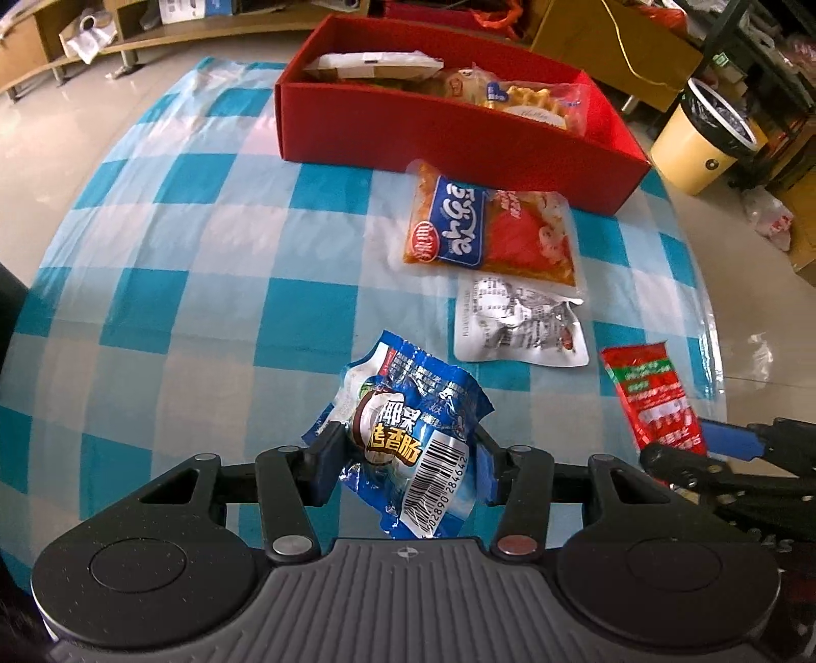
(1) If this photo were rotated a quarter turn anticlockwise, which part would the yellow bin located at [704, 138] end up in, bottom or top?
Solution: top
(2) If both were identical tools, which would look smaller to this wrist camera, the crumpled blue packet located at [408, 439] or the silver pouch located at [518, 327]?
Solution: the silver pouch
